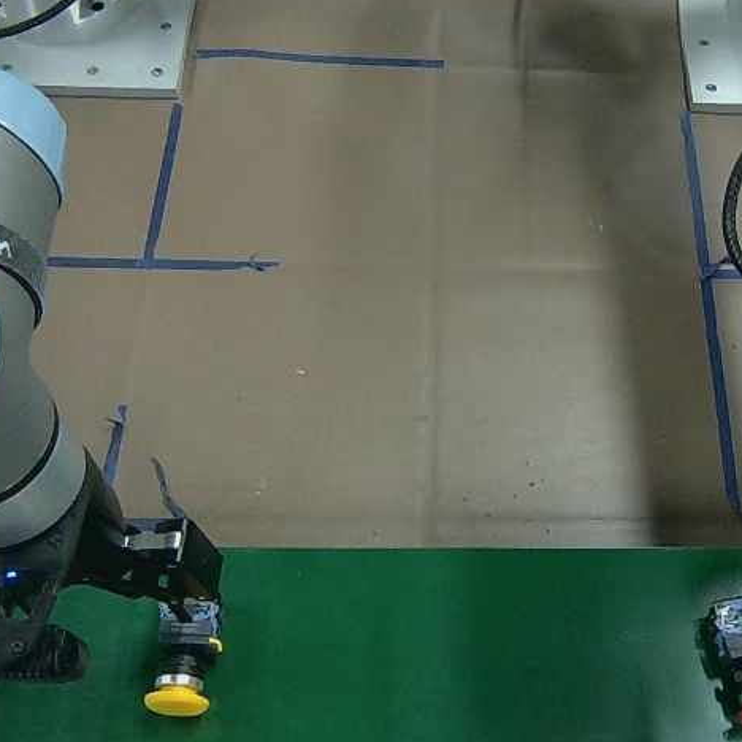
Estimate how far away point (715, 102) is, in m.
1.077
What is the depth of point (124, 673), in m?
0.720
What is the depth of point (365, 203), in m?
1.004
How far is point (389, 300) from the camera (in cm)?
95.2
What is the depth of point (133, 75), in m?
1.049
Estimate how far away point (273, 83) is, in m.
1.065
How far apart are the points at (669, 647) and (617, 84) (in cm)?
57.8
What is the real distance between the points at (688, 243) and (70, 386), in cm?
54.4
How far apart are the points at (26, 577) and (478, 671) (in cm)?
31.2
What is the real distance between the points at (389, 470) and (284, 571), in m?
0.141
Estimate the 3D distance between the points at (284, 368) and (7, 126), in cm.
42.4
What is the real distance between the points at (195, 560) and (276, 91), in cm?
57.9
